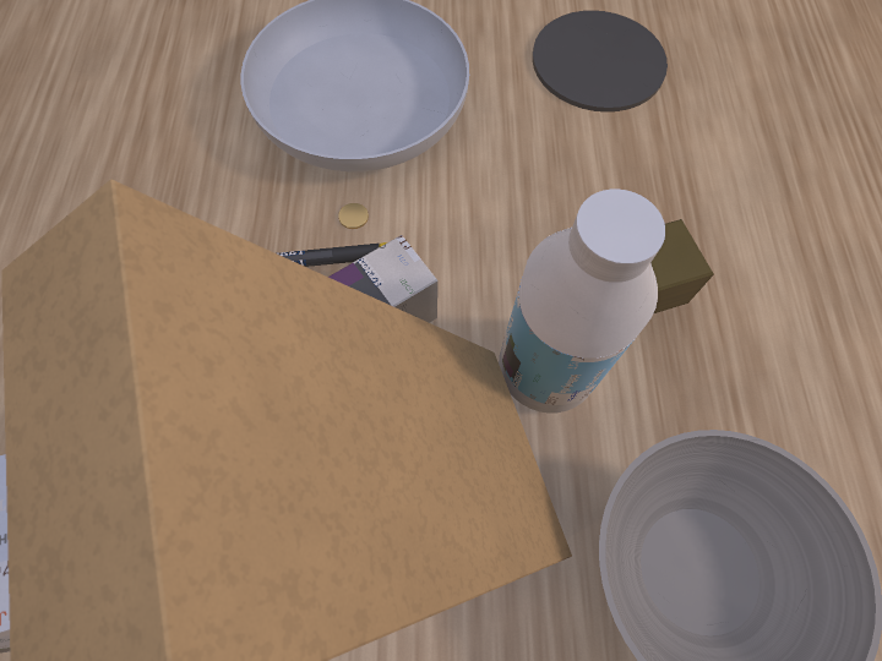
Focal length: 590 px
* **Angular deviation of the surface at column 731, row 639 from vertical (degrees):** 43°
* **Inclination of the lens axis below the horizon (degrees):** 66°
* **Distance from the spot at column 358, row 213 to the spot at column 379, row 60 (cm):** 12.6 centimeters
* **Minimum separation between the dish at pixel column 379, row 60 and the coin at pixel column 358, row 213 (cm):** 1.9 centimeters
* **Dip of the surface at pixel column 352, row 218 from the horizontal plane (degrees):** 0°
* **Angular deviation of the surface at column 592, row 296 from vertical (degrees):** 28°
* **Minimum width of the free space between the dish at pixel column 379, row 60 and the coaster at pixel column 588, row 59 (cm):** 5.5 centimeters
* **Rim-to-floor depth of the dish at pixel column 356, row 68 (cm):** 2.3 centimeters
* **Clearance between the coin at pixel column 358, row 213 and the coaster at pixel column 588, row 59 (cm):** 15.7 centimeters
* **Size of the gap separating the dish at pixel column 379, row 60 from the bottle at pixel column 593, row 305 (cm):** 12.2 centimeters
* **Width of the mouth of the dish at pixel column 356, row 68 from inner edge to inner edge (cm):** 14.1 centimeters
